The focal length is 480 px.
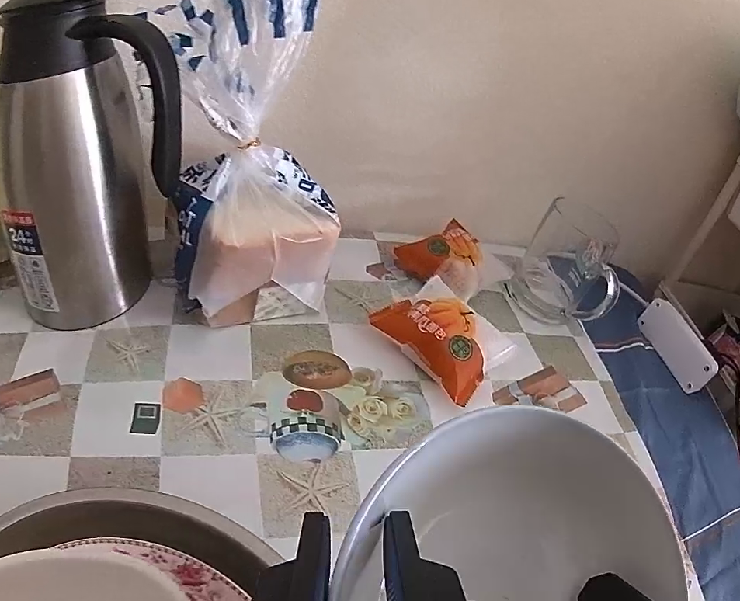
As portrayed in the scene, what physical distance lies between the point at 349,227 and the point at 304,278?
0.570ft

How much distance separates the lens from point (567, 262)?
457 mm

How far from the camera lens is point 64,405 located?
287 millimetres

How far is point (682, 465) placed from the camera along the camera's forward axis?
379mm

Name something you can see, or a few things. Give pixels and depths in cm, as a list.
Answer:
- grey bowl [517,508]: 13.8 cm
- checked tablecloth [59,461]: 25.5 cm

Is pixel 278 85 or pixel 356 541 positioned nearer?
pixel 356 541

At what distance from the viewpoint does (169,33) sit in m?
0.266

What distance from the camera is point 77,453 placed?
10.37 inches

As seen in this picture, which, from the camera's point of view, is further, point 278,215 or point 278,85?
point 278,215

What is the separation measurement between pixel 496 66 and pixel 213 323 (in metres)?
0.363

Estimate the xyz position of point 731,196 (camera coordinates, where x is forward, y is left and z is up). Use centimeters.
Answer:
(51.5, -49.6, 17.7)

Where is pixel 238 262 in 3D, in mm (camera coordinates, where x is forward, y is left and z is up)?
(317, 88, 28)

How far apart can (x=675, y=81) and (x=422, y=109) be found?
0.325 metres

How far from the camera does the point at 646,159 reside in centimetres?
52.2

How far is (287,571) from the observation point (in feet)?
0.281

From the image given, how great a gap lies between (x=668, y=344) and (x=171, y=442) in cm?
53.4

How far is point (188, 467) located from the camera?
0.279m

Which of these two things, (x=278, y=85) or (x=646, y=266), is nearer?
(x=278, y=85)
